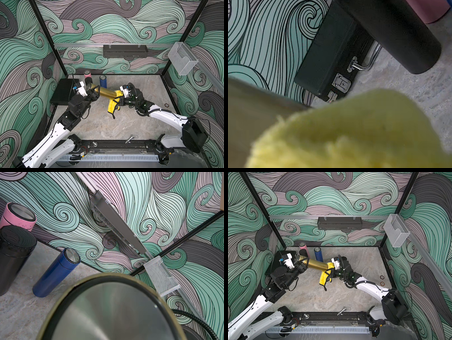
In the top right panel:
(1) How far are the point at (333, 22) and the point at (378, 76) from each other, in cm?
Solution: 22.2 cm
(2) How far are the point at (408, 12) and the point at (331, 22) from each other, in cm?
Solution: 32.2 cm
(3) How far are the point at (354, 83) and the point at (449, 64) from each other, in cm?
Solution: 21.8 cm
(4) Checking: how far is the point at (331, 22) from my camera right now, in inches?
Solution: 25.0 in
